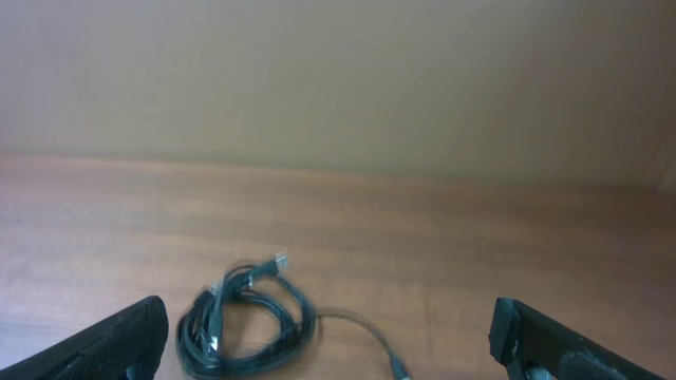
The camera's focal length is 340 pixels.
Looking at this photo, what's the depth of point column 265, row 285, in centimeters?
36.5cm
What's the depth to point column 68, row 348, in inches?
2.5in
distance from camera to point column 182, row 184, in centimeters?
58.2cm
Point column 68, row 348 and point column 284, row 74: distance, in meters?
0.563m
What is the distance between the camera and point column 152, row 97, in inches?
24.4in
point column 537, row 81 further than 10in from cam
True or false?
True
